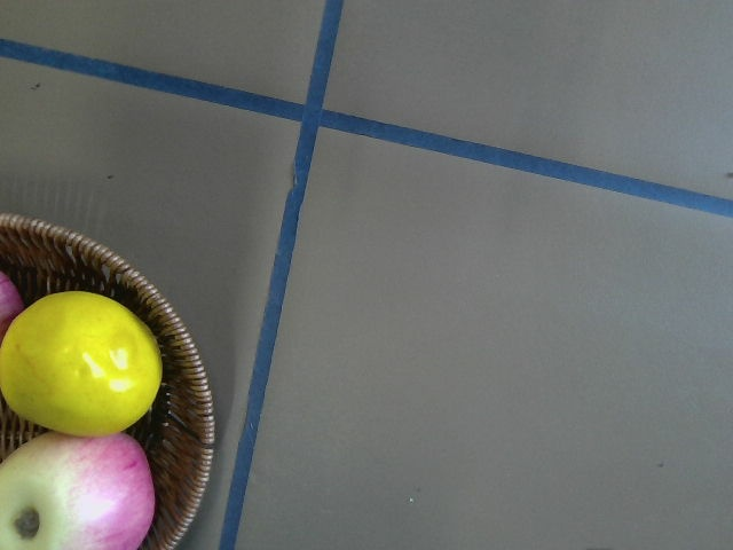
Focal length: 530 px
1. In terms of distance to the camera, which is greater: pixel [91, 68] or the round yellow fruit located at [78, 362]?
Pixel [91, 68] is further away.
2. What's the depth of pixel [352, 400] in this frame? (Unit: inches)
13 in from the camera.
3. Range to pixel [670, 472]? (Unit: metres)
Close to 0.35 m.
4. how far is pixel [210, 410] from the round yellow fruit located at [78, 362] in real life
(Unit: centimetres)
It's about 7 cm.
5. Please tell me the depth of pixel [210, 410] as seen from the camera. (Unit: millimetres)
Pixel [210, 410] sits about 288 mm away.
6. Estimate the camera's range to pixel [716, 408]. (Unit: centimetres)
It's about 34 cm away.
